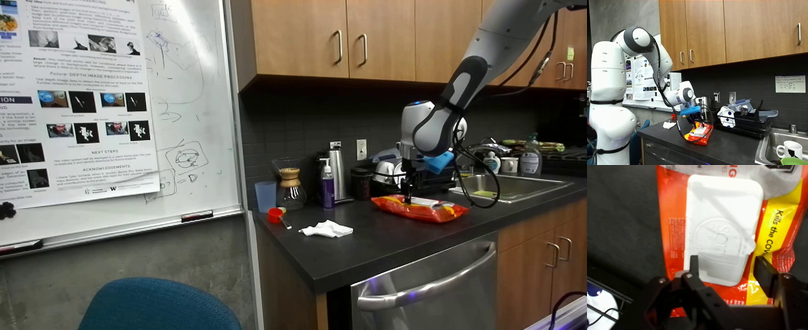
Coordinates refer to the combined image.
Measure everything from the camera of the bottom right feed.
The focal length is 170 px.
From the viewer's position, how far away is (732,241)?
163mm

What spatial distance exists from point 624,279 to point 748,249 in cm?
21.9

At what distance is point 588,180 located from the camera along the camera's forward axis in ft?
0.706

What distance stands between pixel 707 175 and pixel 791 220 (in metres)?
0.085

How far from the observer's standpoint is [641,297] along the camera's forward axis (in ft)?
0.319

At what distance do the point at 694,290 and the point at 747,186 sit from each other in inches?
3.88

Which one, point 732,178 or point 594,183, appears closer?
point 732,178

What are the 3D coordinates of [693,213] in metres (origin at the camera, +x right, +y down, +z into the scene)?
(-0.004, -0.032, 0.159)

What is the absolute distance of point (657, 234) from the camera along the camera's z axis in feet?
0.751

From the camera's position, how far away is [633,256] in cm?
25.9

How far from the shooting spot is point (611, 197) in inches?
8.64

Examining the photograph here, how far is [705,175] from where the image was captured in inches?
5.77

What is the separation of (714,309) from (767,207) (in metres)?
0.111

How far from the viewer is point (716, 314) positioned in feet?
0.254

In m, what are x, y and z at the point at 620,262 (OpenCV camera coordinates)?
(-0.123, 0.024, 0.270)

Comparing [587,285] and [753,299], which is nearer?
[753,299]

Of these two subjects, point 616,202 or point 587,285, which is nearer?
point 616,202
